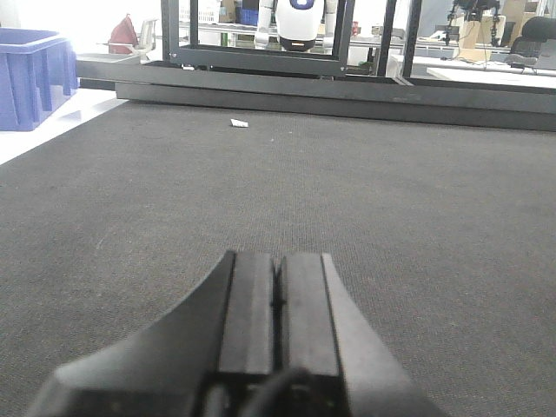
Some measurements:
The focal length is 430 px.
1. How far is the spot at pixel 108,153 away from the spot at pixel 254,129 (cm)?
Around 28.2 cm.
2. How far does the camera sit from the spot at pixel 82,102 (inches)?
Around 43.4 in.
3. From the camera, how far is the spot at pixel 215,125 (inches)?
Around 32.5 in.
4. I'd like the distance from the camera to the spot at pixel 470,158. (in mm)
Around 728 mm.
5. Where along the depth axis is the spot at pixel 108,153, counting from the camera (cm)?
Around 64.7 cm.
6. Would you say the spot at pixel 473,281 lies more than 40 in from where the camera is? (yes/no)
No.
